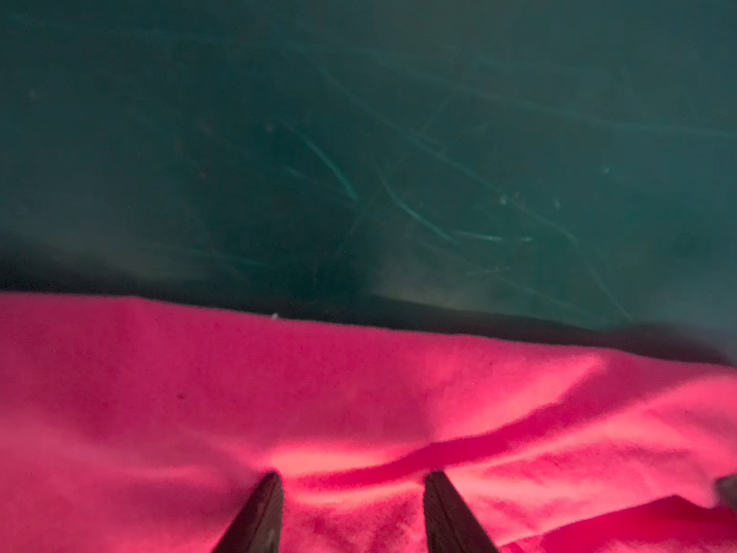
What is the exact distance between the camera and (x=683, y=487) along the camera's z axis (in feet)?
0.41

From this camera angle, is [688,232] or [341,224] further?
[688,232]

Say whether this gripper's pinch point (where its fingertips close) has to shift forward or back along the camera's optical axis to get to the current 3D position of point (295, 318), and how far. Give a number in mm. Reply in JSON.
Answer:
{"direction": "back", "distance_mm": 18}

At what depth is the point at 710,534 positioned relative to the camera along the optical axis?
137mm

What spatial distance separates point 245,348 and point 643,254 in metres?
0.11

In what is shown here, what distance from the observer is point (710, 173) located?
0.09 metres

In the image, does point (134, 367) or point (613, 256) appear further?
point (613, 256)

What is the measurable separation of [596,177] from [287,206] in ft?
0.24

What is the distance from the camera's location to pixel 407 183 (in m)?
0.07

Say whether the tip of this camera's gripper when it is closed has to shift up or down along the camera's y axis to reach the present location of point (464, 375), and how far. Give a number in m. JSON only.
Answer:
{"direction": "up", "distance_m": 0.030}

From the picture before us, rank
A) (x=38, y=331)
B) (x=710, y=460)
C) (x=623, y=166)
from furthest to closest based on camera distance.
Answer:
(x=710, y=460) > (x=623, y=166) > (x=38, y=331)

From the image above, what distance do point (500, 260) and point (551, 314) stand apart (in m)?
0.03

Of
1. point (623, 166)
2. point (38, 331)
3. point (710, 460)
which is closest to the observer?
point (38, 331)

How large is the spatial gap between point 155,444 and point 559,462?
0.396 feet

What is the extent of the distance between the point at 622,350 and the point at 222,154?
130 mm

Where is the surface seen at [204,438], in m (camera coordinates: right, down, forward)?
(-0.040, 0.037, 0.071)

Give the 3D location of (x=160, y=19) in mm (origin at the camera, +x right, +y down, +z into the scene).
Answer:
(-33, -38, 49)

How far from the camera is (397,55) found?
5.9 centimetres

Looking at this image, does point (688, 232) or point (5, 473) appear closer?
point (5, 473)

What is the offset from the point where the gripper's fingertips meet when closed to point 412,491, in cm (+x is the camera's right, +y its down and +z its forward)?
(1.9, 0.6, 0.2)

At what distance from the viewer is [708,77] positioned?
2.94 inches

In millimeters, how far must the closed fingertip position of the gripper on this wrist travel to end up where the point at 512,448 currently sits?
50

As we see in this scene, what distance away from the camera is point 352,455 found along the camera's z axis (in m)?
0.08

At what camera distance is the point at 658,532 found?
13.6cm

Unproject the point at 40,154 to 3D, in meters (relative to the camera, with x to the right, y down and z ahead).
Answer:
(-0.056, -0.019, 0.051)

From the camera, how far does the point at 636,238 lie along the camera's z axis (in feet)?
0.29

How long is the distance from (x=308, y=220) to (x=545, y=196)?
0.185 feet
